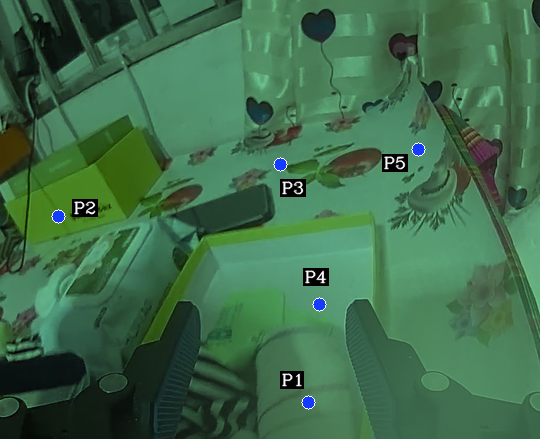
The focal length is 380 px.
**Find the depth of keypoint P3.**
19.6 in

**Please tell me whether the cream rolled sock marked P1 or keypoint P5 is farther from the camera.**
keypoint P5

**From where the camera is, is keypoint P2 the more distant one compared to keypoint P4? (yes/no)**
yes

